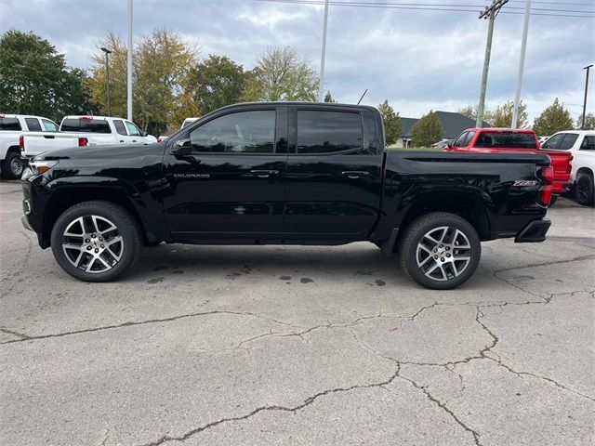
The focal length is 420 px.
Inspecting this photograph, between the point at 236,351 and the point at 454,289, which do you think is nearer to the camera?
the point at 236,351

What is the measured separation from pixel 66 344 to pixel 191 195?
1817 millimetres

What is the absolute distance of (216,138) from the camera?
14.4 feet

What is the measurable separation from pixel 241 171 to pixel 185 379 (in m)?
2.22

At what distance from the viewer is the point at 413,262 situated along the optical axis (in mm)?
4508

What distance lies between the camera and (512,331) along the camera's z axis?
362 cm

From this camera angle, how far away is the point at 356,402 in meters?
2.55

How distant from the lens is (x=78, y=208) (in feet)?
14.3

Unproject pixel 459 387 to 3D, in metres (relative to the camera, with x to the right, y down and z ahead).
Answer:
(1.05, 1.07, 2.74)

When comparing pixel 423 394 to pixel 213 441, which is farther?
pixel 423 394

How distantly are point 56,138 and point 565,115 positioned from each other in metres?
48.1

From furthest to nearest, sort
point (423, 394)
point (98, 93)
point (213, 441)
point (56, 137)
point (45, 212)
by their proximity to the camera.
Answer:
point (98, 93), point (56, 137), point (45, 212), point (423, 394), point (213, 441)

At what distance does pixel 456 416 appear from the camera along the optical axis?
2.44 m

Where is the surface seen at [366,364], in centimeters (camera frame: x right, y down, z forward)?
(49, 100, 299)

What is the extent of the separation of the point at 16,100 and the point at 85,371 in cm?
5280

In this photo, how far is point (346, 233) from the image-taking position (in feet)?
15.0

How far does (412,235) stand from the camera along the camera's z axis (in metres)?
4.48

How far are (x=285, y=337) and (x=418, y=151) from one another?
2.41 metres

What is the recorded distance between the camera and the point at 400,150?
4629 mm

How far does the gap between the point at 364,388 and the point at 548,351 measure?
1604mm

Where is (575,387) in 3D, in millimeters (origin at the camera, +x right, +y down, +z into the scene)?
(1826, 1082, 2773)

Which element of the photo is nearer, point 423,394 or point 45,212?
point 423,394

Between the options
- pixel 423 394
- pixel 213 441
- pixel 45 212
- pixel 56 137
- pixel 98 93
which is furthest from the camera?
pixel 98 93
